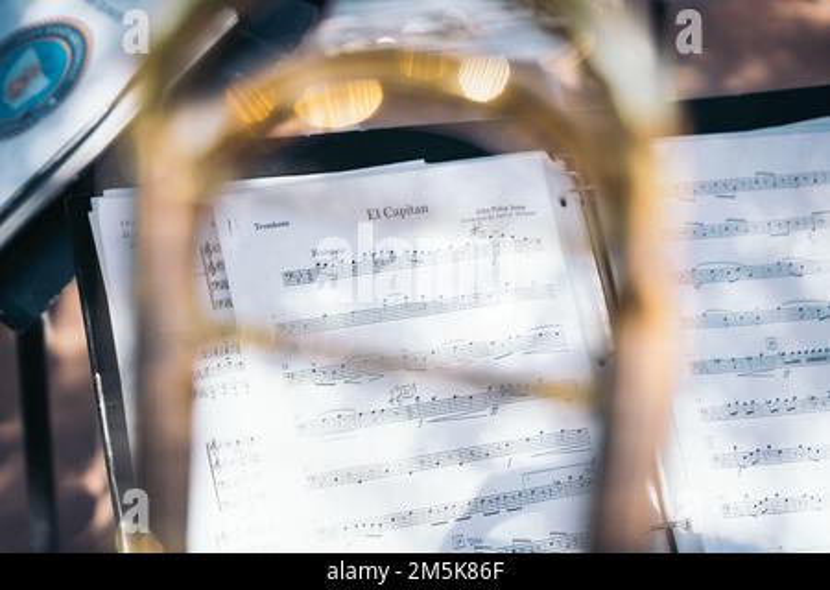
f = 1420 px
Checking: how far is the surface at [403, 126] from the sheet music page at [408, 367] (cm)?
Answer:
About 15.6cm
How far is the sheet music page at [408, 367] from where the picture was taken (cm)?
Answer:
About 84.9cm
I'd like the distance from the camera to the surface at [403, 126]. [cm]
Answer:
About 89.3cm
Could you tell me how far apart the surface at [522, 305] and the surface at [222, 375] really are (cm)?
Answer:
About 18.6cm
